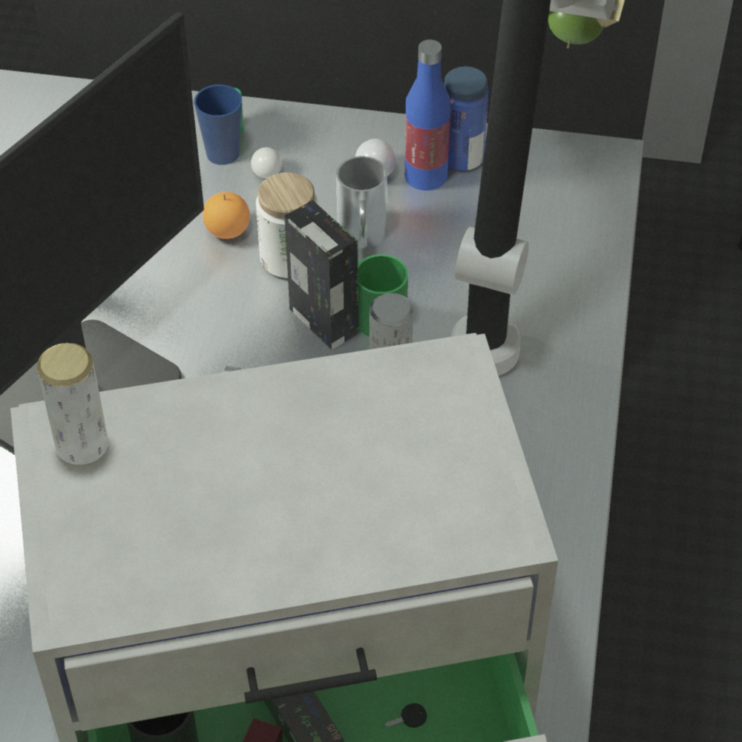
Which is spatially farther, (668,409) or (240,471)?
(668,409)

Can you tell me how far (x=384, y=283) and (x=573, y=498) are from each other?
0.391 m

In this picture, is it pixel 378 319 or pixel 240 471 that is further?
pixel 378 319

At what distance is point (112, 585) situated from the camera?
1638mm

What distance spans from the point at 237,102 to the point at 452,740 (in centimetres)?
98.3

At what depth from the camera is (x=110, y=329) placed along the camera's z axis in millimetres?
2229

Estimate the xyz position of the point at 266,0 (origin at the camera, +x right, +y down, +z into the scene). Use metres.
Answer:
(-0.166, -0.586, 2.730)

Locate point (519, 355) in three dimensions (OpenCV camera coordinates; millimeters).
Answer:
(189, -20, 2205)

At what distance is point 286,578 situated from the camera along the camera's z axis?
164.3 cm

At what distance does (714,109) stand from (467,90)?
1.694m

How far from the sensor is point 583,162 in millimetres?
2441

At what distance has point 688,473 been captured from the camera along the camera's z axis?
127.22 inches

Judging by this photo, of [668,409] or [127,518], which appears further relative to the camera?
[668,409]

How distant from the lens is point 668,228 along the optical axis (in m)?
3.638

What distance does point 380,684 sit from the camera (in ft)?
6.197

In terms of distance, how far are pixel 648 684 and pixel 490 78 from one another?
41.69 inches

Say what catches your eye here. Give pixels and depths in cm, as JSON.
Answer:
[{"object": "can", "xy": [73, 404], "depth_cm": 164.8}, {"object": "jar", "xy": [467, 116], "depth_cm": 234.5}]

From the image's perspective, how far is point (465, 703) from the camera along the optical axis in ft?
6.149
